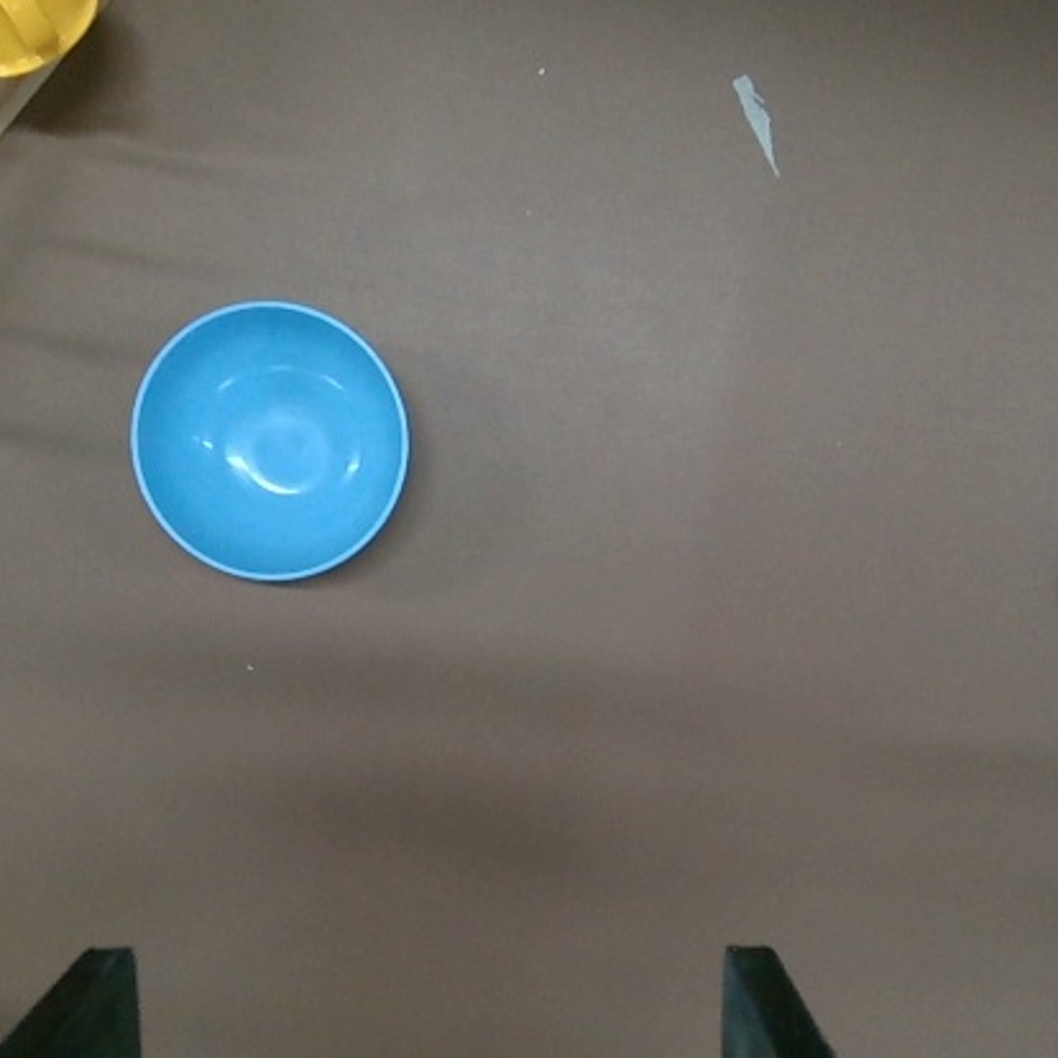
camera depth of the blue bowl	519 mm
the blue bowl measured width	136 mm
